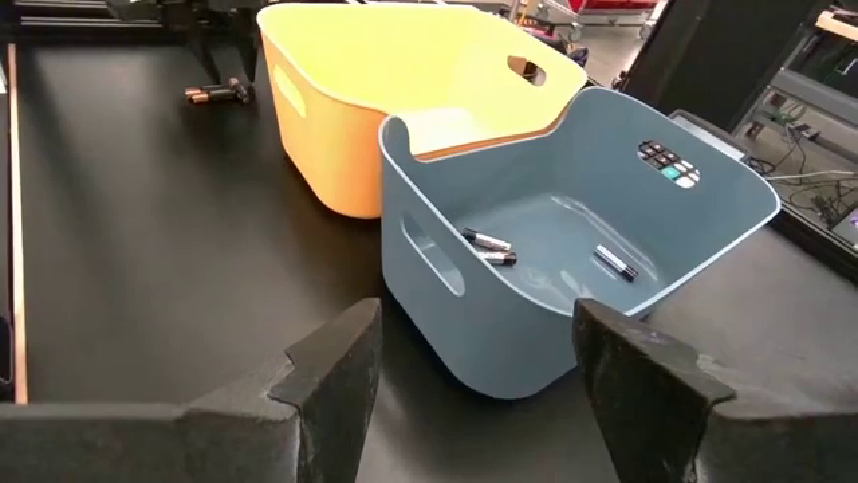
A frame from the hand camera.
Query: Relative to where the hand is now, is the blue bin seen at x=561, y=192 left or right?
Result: Right.
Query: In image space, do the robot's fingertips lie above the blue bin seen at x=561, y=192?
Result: No.
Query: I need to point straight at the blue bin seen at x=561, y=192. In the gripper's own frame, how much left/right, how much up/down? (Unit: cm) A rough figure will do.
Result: Right 12 centimetres, down 5 centimetres.
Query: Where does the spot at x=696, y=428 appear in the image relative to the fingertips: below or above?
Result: Below.
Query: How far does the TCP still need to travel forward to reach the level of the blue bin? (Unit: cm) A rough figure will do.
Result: 34 centimetres.
